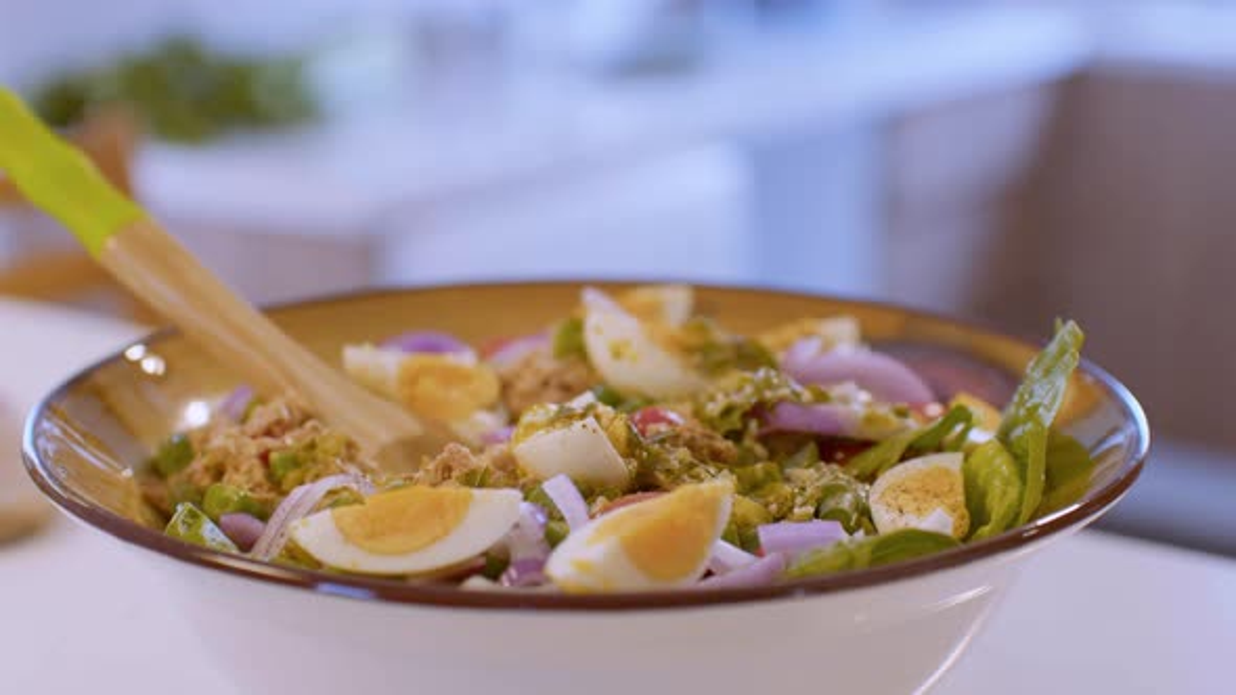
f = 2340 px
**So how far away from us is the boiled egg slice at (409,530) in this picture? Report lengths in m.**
About 0.573 m from the camera.

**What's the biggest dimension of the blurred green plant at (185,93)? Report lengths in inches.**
About 9.4 in, I think.

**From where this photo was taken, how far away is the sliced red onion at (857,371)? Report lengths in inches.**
Its depth is about 28.4 in.

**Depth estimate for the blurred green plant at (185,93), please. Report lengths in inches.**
Around 79.0 in.

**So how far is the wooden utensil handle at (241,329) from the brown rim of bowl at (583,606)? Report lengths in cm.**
Around 23.1 cm.

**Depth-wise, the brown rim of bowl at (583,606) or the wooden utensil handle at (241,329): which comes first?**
The brown rim of bowl, I think.

